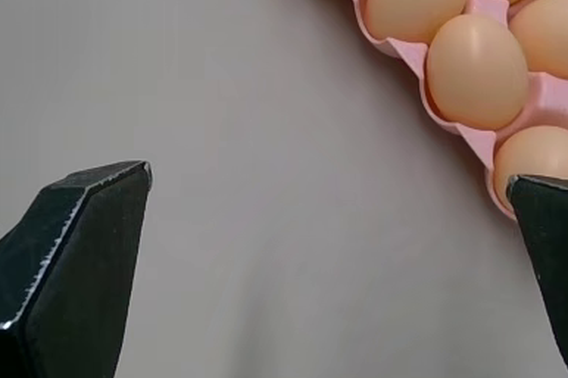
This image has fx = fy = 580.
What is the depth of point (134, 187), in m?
0.09
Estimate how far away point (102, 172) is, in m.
0.09
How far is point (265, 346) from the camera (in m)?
0.21
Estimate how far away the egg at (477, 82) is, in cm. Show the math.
Actual span ≈ 4.4 cm
Opposite edges: (477, 15), (477, 127)
Span in the image = 127 − 15 = 112 px
Distance from the camera = focal length × actual span / span in the image = 580 × 4.4 / 112 = 22.8 cm
